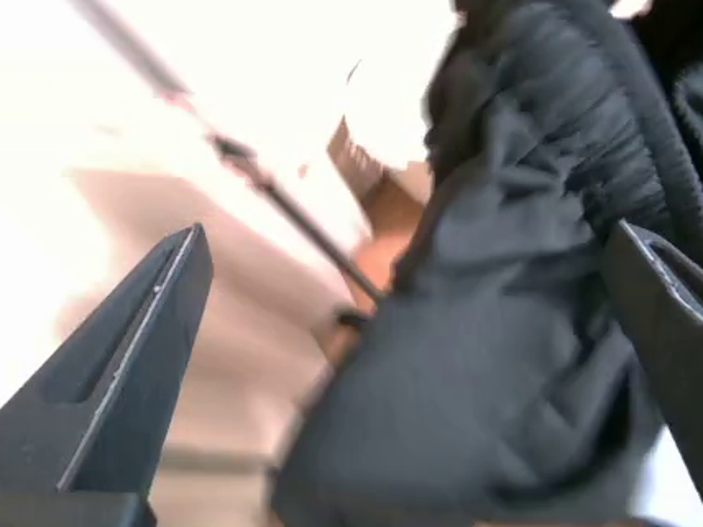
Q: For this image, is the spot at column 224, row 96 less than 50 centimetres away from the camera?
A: No
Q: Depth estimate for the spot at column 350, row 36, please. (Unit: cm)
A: ~113.1 centimetres
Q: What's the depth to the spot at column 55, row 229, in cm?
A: ~61.9 centimetres
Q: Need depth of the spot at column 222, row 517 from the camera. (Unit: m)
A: ~1.010 metres
